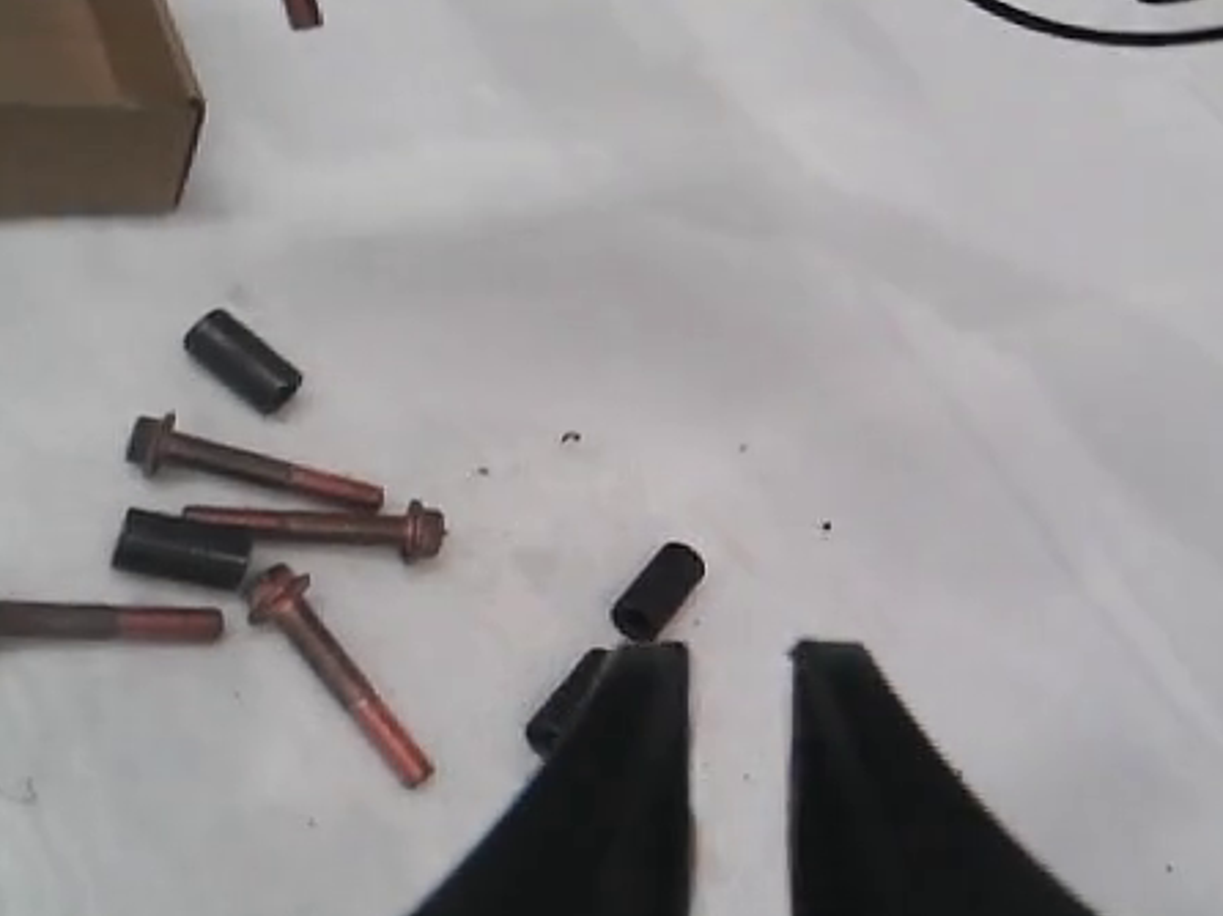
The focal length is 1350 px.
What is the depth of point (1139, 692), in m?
0.539
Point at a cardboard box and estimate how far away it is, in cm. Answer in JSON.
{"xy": [42, 45], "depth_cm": 47.9}
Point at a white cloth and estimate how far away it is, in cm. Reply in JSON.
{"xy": [1120, 346], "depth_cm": 68.6}
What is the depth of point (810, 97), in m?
0.696
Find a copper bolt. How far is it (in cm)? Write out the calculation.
Position in the image: (278, 593)
Edge pixels: (258, 577), (427, 757)
Size in pixels = sqrt((427 - 258)^2 + (757 - 577)^2) = 247 px
Physical size: about 7.0 cm
Distance = focal length * physical size / size in pixels = 1350 * 7.0 / 247 = 38.3 cm
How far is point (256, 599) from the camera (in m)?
0.384
